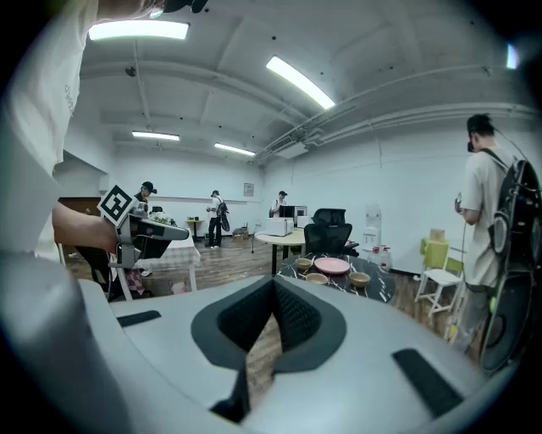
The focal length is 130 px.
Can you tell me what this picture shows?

A wide-angle view over a gripper shows a white-walled room where several people stand around near tables, chairs and some dishes.

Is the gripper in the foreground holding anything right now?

No, its dark jaws are open with nothing between them.

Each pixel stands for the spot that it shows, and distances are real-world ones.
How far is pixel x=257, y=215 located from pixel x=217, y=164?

2.64 m

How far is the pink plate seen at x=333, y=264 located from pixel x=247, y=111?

3.50 m

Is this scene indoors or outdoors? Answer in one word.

Indoors

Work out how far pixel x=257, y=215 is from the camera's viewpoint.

5.53 m

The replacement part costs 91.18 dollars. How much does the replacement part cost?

The replacement part costs 91.18 dollars.

